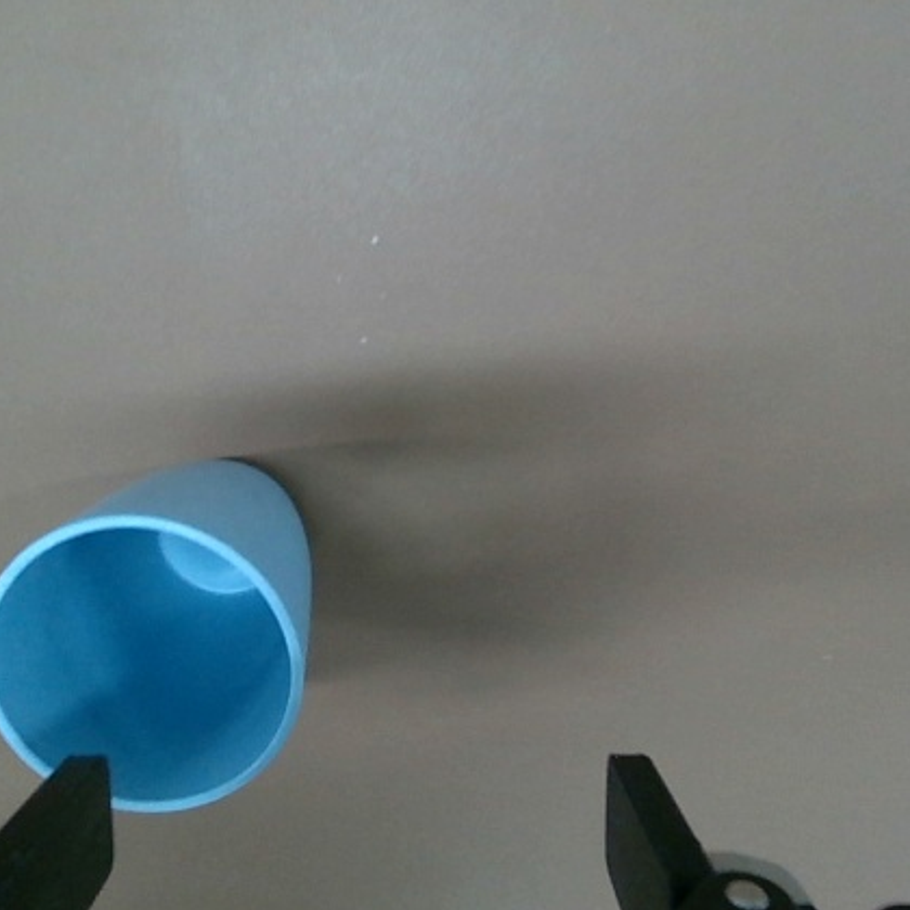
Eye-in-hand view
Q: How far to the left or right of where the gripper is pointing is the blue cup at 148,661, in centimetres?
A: 7.7 centimetres left
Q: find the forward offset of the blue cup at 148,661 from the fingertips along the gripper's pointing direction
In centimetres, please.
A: about 10.9 centimetres
